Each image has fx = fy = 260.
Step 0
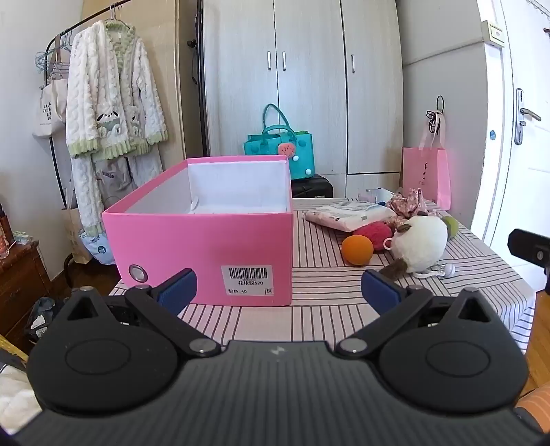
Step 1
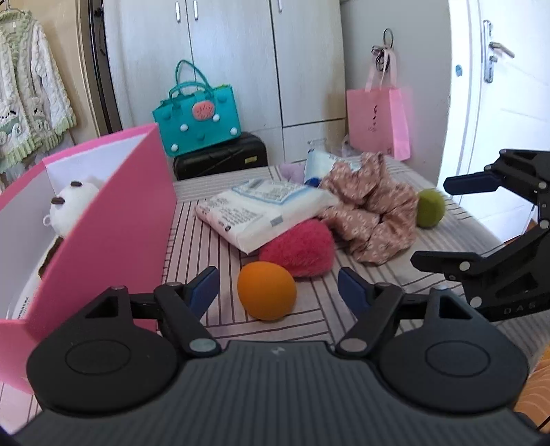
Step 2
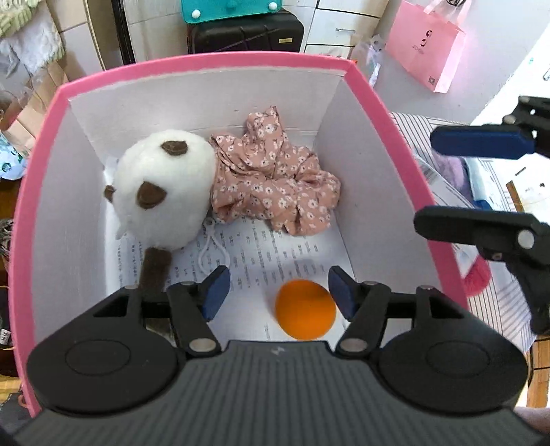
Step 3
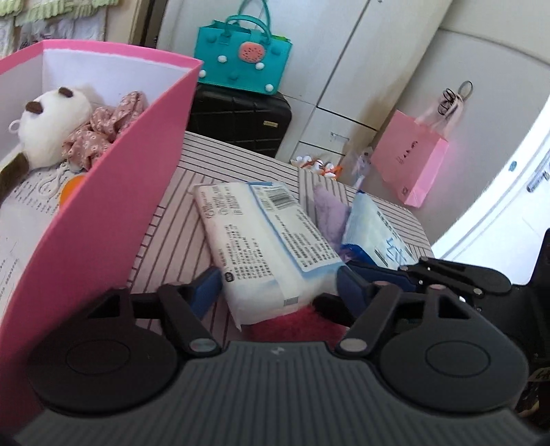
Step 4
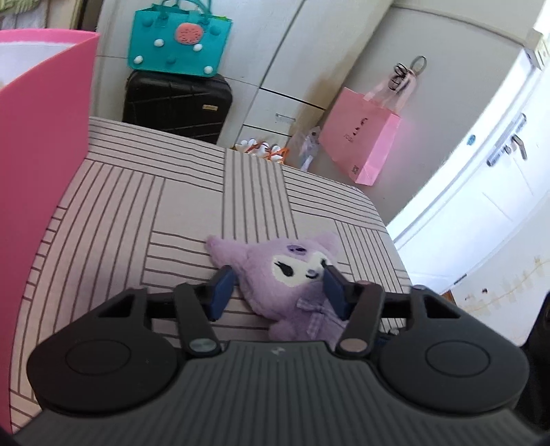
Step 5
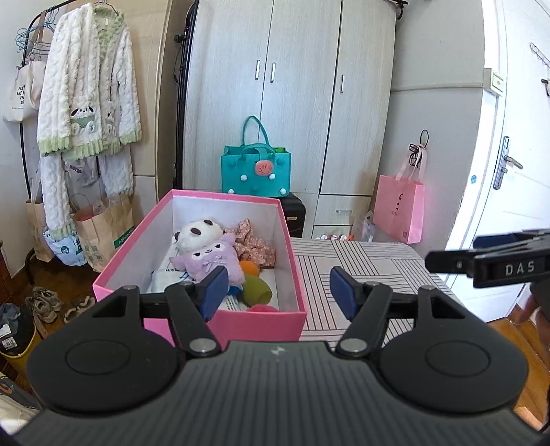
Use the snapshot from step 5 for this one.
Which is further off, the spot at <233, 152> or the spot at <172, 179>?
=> the spot at <172, 179>
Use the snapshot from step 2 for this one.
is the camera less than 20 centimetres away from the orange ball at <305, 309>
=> yes
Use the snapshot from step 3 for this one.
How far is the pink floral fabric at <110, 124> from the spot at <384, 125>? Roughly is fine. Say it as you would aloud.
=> one hundred sixteen centimetres
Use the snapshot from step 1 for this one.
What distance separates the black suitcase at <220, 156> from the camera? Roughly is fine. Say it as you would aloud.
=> eighty-nine centimetres
